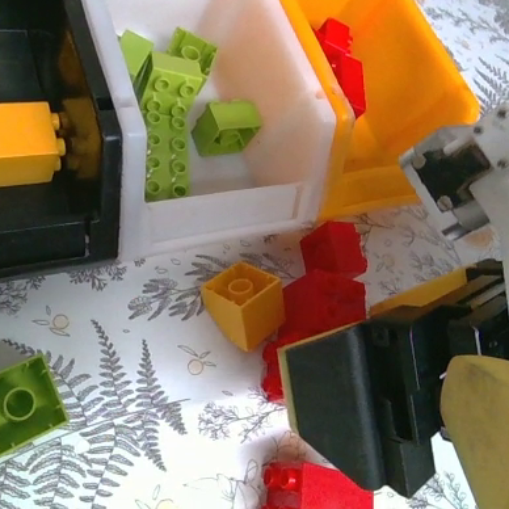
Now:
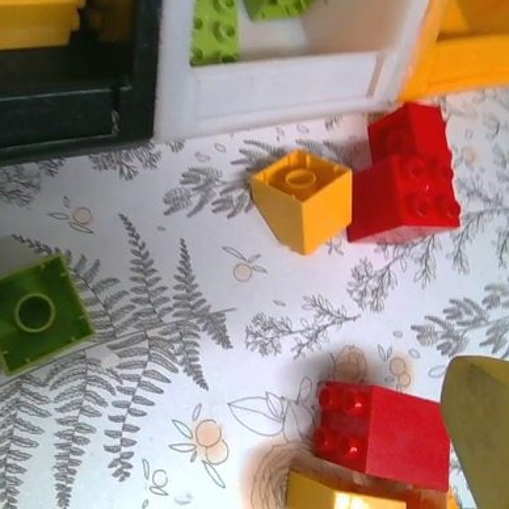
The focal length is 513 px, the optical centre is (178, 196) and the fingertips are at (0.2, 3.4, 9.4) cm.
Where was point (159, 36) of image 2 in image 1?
[120, 182]
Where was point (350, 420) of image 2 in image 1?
[286, 495]
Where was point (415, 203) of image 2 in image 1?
[334, 307]
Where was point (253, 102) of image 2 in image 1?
[198, 227]
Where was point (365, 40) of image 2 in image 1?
[286, 174]
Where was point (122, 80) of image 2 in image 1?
[93, 215]
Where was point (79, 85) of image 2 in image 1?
[59, 219]
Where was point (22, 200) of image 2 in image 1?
[11, 309]
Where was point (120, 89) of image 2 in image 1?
[90, 222]
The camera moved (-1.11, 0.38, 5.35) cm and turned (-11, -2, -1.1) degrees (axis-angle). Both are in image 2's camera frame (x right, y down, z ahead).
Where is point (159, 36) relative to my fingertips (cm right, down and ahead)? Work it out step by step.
In image 1: (120, 182)
Lens distortion: small
With the camera's turn undone = (120, 182) rotated by (11, 2, 1.1) degrees = (138, 81)
Parallax in y = 81 - 36 = 45 px
Pixels from centre = 81 - 196 = -115 px
Depth = (focal length * move down - pixels from centre * move ahead) / parallax = (513 * 0.38 - (-115) * 5.35) / 45 = (194.94 - (-615.25)) / 45 = 810.19 / 45 = 18.0 cm
Right of the camera = (x - centre x) * depth / focal length = (159 - 178) * 18.0 / 513 = -0.7 cm
Down from the camera = (y - centre y) * depth / focal length = (36 - 196) * 18.0 / 513 = -5.6 cm
From the fingertips = (right, down, depth) - fingertips = (-0.7, -5.6, 18.0) - (0.2, 3.4, 9.4) = (-0.9, -9.0, 8.6) cm
Between the fingers? no
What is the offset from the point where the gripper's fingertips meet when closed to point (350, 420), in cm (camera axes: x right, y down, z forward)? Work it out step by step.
In image 1: (286, 495)
Lens distortion: small
With the camera's turn undone = (286, 495) rotated by (11, 2, 1.1) degrees = (290, 379)
Parallax in x = 290 - 350 = -60 px
Pixels from centre = 290 - 178 = 112 px
Depth = (focal length * move right - pixels from centre * move ahead) / parallax = (513 * (-1.11) - 112 * 5.35) / (-60) = (-569.43 - 599.2) / (-60) = -1168.63 / (-60) = 19.5 cm
Right of the camera = (x - centre x) * depth / focal length = (350 - 178) * 19.5 / 513 = 6.5 cm
Down from the camera = (y - centre y) * depth / focal length = (420 - 196) * 19.5 / 513 = 8.5 cm
From the fingertips = (right, down, depth) - fingertips = (6.5, 8.5, 19.5) - (0.2, 3.4, 9.4) = (6.3, 5.1, 10.1) cm
Between the fingers? no
